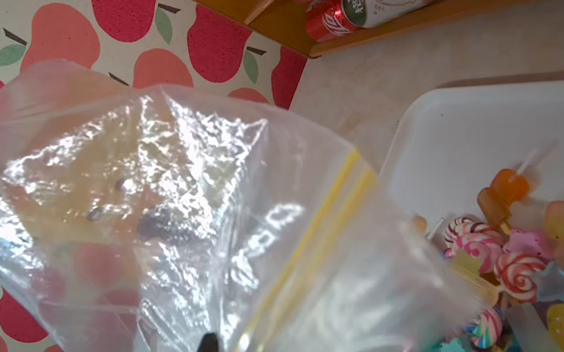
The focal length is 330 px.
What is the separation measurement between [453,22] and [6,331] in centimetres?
97.8

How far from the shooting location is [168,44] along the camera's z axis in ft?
2.139

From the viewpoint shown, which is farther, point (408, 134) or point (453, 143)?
point (408, 134)

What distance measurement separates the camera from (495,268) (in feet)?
0.763

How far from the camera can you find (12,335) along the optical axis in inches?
26.82

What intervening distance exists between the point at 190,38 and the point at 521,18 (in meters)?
0.548

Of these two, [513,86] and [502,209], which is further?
[513,86]

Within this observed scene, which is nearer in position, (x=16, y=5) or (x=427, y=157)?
(x=427, y=157)

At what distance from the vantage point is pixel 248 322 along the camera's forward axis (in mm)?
96

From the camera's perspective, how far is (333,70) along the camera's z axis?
1.908ft

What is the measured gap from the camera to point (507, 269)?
0.745 ft

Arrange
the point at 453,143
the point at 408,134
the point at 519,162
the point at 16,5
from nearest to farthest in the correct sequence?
1. the point at 519,162
2. the point at 453,143
3. the point at 408,134
4. the point at 16,5

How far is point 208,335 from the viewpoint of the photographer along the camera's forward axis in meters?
0.090

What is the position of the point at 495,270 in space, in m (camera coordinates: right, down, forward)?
(0.128, 0.054, 0.232)

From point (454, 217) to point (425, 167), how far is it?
5.5 cm

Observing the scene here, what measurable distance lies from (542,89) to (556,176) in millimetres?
61

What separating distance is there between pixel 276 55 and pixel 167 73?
240mm

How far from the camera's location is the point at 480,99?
0.996 ft

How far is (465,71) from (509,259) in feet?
0.564

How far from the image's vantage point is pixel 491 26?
32.1cm

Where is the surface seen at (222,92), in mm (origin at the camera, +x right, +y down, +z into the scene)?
(-134, -171, 710)

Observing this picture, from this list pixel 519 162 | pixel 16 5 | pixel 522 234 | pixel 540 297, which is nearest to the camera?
pixel 540 297

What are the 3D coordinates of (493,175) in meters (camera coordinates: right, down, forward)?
(0.152, -0.001, 0.275)
